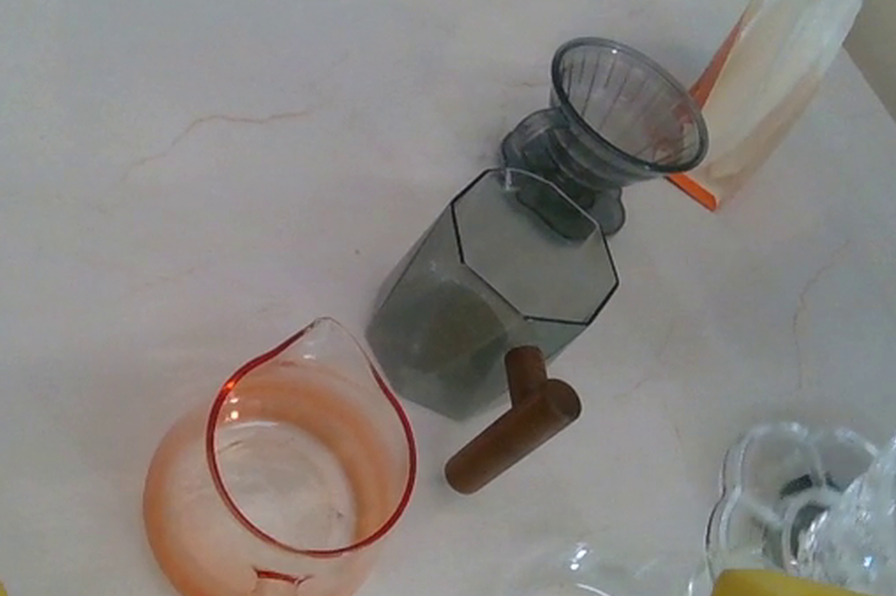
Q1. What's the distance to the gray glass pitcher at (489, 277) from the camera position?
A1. about 28.5 cm

